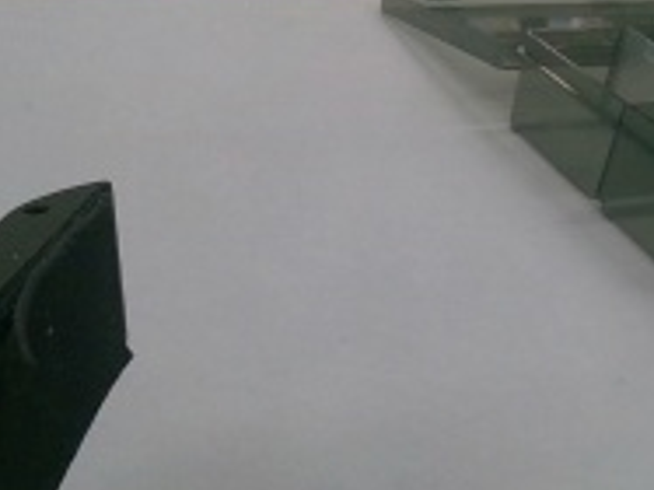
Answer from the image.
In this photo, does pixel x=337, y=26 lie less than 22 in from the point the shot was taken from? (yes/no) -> yes
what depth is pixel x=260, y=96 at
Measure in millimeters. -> 327 mm
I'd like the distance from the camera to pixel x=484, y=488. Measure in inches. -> 6.8 in
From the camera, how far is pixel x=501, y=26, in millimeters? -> 424 mm
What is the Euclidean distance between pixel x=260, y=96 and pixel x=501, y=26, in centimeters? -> 17.1 cm
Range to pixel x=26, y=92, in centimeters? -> 31.1 cm
